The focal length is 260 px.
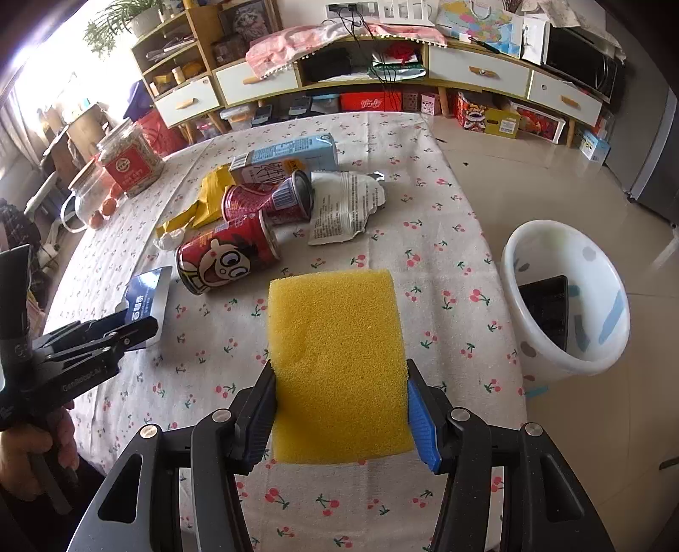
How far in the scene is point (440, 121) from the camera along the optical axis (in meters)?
0.92

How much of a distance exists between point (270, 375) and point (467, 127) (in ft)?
4.04

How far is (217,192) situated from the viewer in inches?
11.10

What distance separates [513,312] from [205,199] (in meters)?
0.36

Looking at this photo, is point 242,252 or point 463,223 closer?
point 242,252

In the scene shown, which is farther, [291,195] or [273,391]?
[291,195]

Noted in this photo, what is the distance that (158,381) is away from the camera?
191mm

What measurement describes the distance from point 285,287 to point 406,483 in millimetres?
141

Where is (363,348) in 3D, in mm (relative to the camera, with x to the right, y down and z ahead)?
(9, 20, 106)

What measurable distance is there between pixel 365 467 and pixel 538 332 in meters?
0.18

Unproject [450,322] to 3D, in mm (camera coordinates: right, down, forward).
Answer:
(84, 18, 190)

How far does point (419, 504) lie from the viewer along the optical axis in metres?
0.12

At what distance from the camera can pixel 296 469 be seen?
0.15 m

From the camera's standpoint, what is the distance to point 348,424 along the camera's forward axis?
3.82 inches

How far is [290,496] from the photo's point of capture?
0.14 meters

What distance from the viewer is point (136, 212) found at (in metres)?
0.33

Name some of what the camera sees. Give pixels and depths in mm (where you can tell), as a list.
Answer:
- white wrapper [346, 208]: 229 mm
- yellow sponge [338, 361]: 105 mm
- white bin [594, 294]
